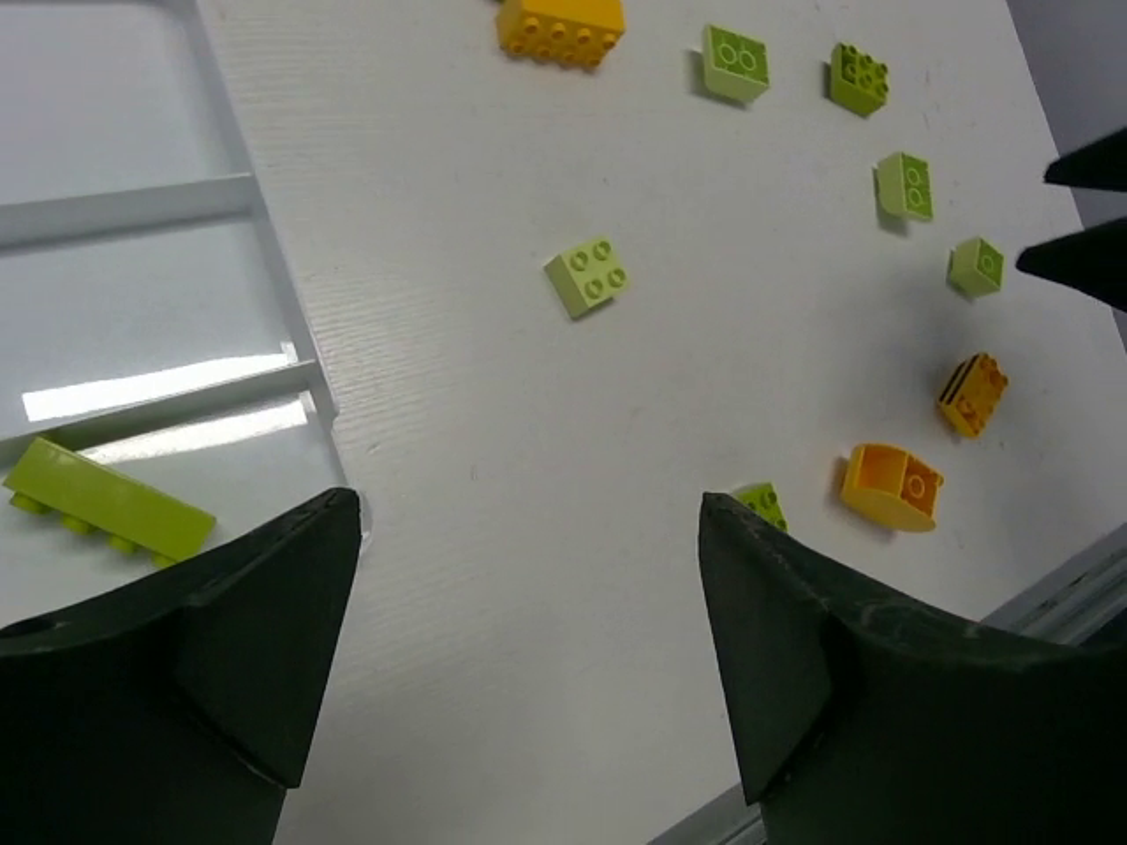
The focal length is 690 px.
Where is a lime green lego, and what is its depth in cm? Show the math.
Location: (92, 493)
Edges: (97, 529), (121, 474)
Size in pixels = sqrt((121 - 97)^2 + (529 - 474)^2) = 60 px
Physical size ≈ 2.0 cm
Depth = focal length * physical size / size in pixels = 690 * 2.0 / 60 = 23.0 cm
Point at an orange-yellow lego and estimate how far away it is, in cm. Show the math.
Location: (569, 34)
Edges: (499, 35), (620, 35)
Size in pixels = 620 - 499 = 121 px
Physical size ≈ 6.8 cm
Depth = focal length * physical size / size in pixels = 690 * 6.8 / 121 = 38.8 cm
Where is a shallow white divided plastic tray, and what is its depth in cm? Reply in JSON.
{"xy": [159, 351], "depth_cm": 28.0}
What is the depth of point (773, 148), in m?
0.47
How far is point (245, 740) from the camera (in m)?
0.10
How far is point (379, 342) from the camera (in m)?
0.32
